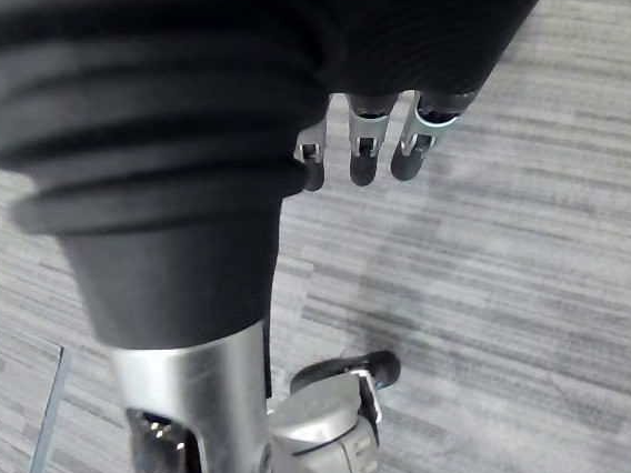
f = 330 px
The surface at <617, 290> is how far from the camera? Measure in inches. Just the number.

19.5

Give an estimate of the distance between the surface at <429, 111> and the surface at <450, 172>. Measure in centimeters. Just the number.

50.5

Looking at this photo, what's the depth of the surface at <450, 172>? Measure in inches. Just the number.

22.5

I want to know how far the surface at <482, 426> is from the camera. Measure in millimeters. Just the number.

511

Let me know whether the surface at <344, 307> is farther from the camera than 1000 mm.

no

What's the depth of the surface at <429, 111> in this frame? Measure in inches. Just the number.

4.2

